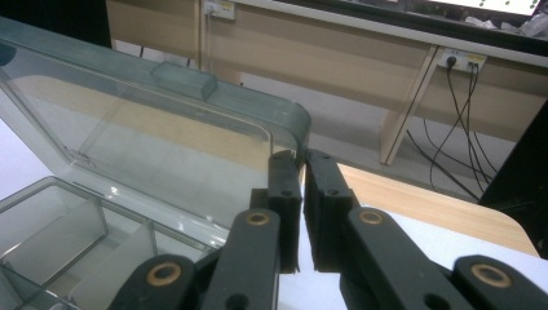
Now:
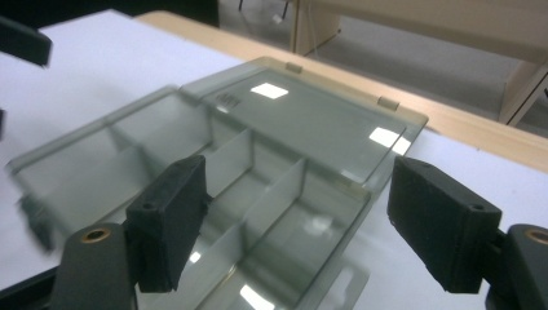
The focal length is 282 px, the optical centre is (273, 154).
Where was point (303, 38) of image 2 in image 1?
hidden
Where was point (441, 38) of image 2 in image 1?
[327, 91]
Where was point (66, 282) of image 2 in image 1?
on the gripper
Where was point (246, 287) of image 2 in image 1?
out of view
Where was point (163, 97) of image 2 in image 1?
[38, 190]
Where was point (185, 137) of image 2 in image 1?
[68, 237]
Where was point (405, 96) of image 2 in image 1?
hidden
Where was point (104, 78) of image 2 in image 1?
out of view
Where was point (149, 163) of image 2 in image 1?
[12, 284]
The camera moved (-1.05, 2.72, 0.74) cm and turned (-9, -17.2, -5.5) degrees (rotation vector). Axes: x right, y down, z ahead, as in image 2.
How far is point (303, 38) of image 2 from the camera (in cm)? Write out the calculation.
Same point in image 1: hidden, so can't triangulate
Estimated depth: about 173.3 cm
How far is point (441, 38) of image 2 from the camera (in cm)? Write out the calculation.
Same point in image 1: (327, 91)
Lens distortion: small
Corrected for the turn = (327, 91) rotated by (9, 17.2, 5.5) degrees = (439, 42)
Shift in y = 42 - 38 = 4 px, too small to triangulate
Estimated depth: about 131.5 cm
